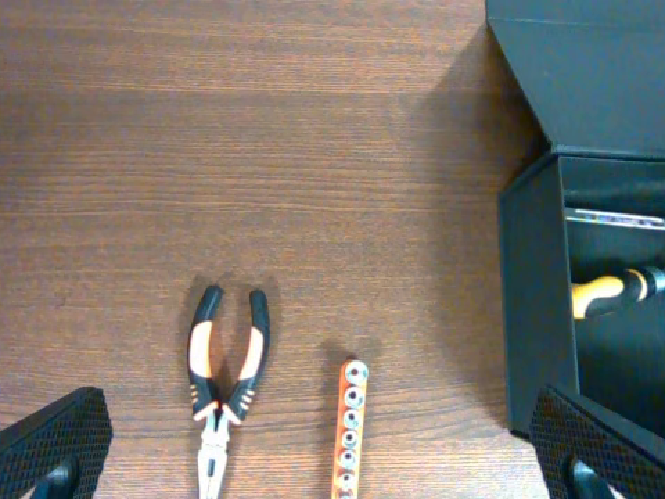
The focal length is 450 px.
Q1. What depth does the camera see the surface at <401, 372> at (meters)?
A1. 0.329m

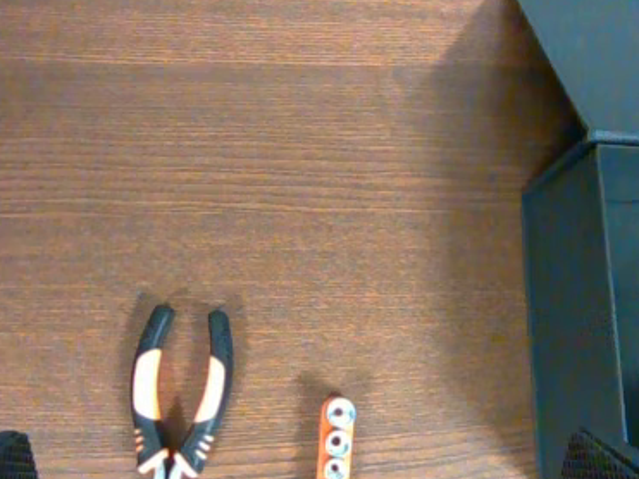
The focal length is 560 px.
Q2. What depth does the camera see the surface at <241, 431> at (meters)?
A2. 0.316m

